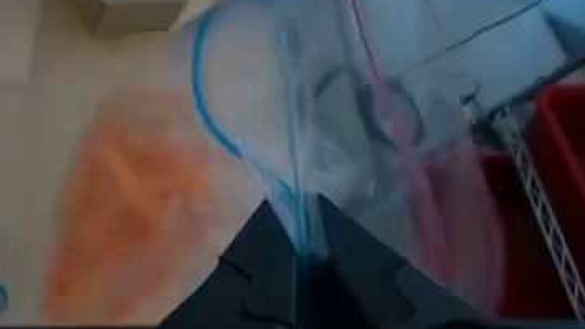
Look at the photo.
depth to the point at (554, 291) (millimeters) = 1193
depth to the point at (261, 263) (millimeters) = 73
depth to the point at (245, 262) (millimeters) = 73
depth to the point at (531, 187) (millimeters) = 1198
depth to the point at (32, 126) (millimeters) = 436
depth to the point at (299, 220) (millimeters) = 88
